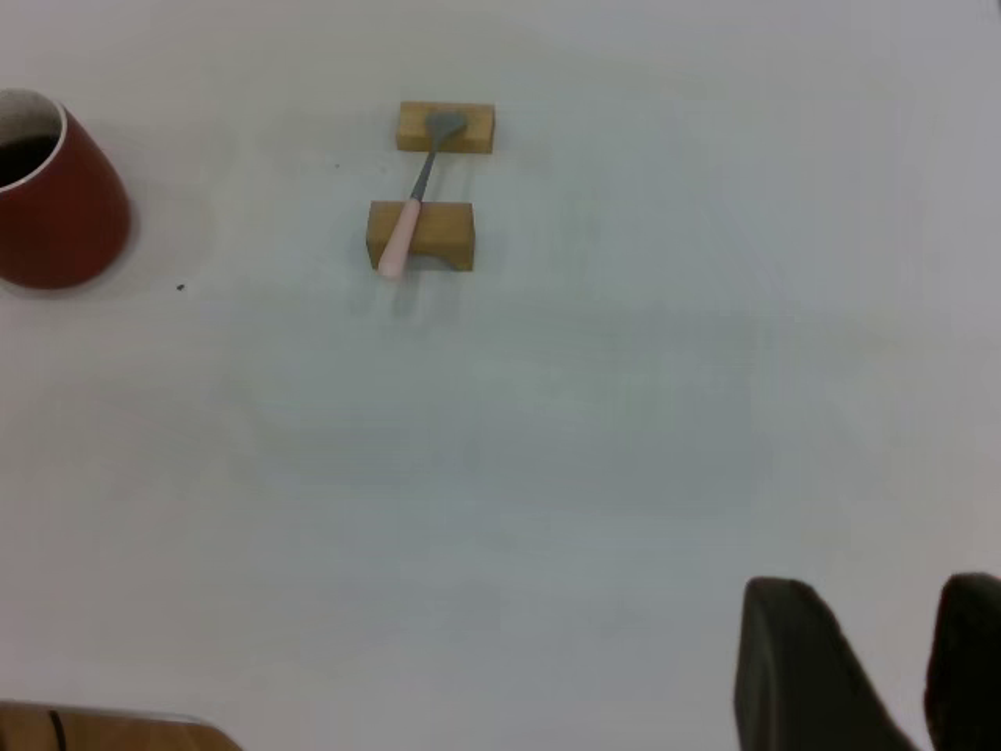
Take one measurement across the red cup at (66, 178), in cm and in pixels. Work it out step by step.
Real size ≈ 10.2 cm
Edge pixels: (66, 110), (66, 287)
Size in pixels = 287 − 110 = 177 px
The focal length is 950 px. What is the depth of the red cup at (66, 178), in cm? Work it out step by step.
Distance from the camera = focal length × real size ÷ size in pixels = 950 × 10.2 ÷ 177 = 54.7 cm
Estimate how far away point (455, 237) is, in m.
0.56
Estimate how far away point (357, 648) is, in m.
0.47
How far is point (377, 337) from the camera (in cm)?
55.4
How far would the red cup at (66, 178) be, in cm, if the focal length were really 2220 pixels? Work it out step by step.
Distance from the camera = focal length × real size ÷ size in pixels = 2220 × 10.2 ÷ 177 = 127.9 cm
